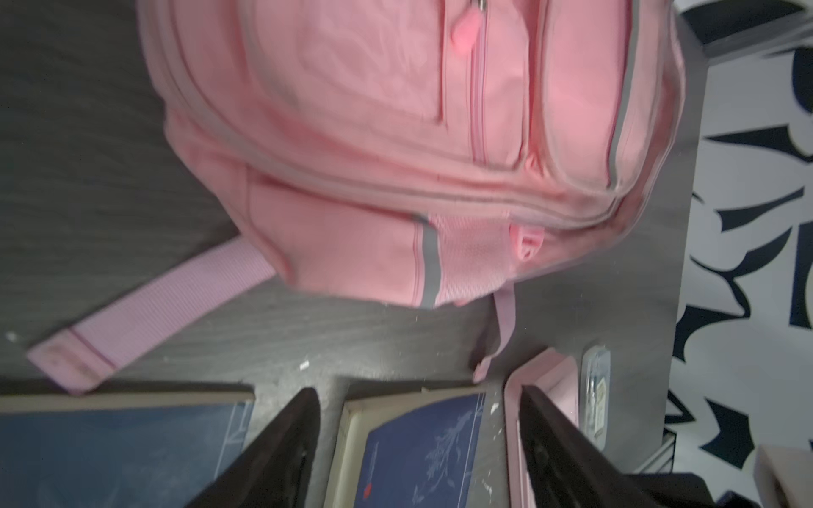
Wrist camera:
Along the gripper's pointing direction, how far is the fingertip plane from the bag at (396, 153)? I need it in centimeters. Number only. 8.1
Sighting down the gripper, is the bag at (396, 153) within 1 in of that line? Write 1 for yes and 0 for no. 0
